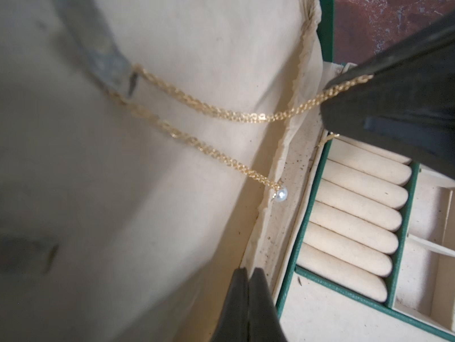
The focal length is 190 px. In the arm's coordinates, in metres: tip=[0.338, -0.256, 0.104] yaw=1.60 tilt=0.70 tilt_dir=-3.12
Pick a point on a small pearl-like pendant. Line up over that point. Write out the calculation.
Small pearl-like pendant: pixel (284, 197)
Going straight down, the gripper lands at: (248, 260)
Gap right in the picture ≈ 0.026 m
Gap up in the picture ≈ 0.040 m
Picture right, in the arm's axes = (cos(yaw), sin(yaw)) = (cos(1.60), sin(1.60)) = (-0.029, 1.000)
Picture up, in the arm's axes = (-sin(yaw), cos(yaw)) = (-1.000, -0.029)
Move = gap right · picture right + gap up · picture up = 0.026 · (-0.029, 1.000) + 0.040 · (-1.000, -0.029) = (-0.041, 0.025) m
Target = tip + move = (0.338, -0.256) + (-0.041, 0.025) = (0.297, -0.231) m
Length of the move = √((-0.041)² + 0.025²) = 0.048 m
Lined up before moving (within 0.02 m)? 0.048 ≥ 0.02, so no
